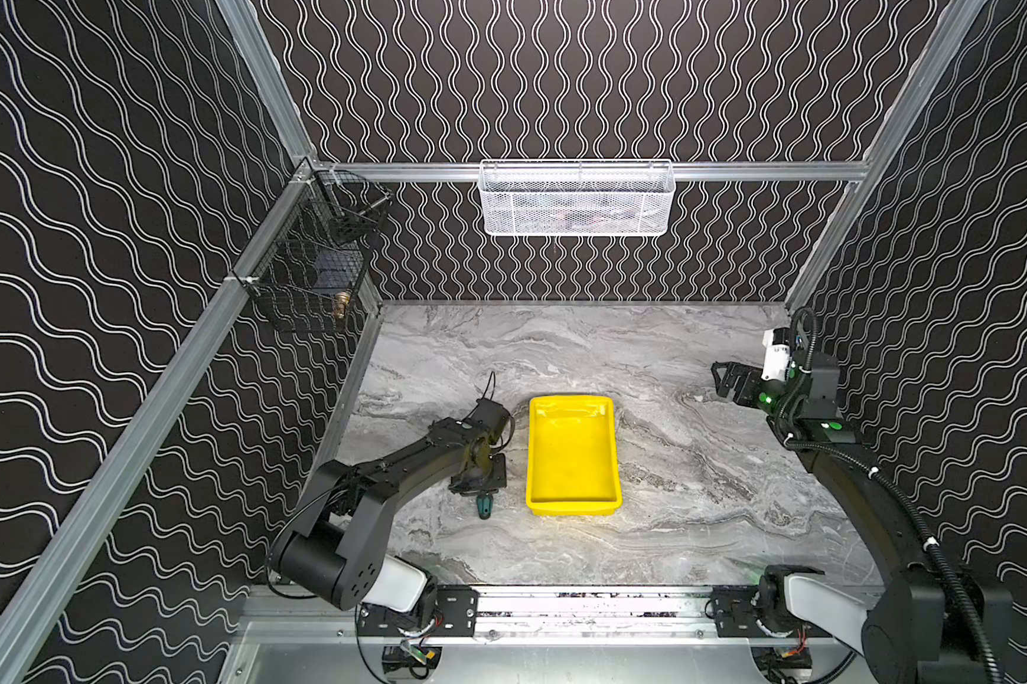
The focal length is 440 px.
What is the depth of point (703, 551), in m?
0.829
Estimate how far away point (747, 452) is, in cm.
95.5
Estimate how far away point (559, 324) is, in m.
1.184
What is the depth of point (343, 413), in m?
1.051
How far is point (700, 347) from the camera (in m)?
1.133
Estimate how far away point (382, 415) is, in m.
1.013
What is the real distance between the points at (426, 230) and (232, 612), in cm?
84.9
